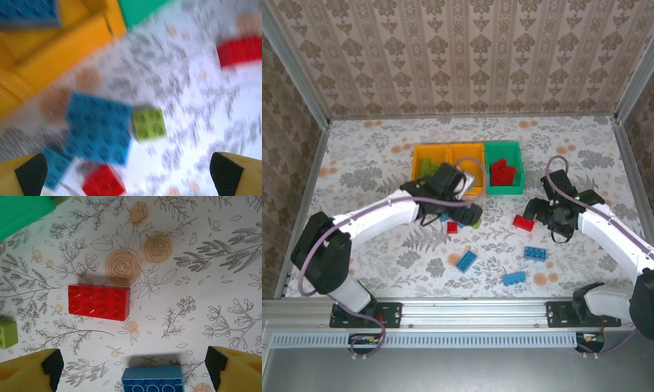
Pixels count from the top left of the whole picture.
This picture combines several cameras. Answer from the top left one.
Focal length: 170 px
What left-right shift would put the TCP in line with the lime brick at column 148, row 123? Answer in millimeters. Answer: 22 mm to the right to line up with the lime brick at column 148, row 123.
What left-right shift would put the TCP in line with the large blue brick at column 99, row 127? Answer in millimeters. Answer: 27 mm to the left to line up with the large blue brick at column 99, row 127.
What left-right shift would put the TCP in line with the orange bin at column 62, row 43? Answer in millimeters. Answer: 57 mm to the left to line up with the orange bin at column 62, row 43.
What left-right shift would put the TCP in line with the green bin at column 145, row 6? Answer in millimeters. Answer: 18 mm to the right to line up with the green bin at column 145, row 6.
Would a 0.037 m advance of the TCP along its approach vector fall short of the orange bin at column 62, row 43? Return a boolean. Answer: true
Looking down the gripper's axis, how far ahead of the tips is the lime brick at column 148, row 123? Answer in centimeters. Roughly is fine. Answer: Roughly 8 cm ahead of the tips.
